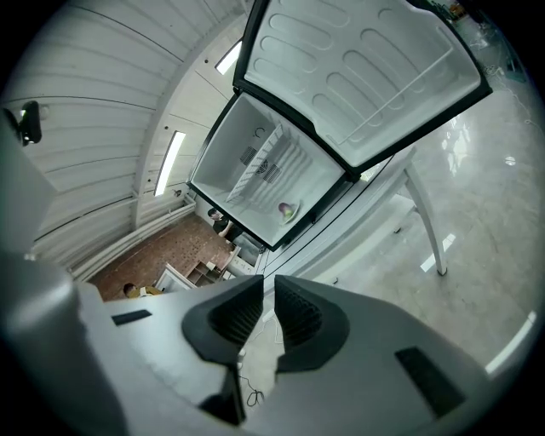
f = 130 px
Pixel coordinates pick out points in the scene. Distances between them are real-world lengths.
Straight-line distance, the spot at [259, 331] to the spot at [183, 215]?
3.45 m
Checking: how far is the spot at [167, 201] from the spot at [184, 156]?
1.27 m
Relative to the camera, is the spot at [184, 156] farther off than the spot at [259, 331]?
yes
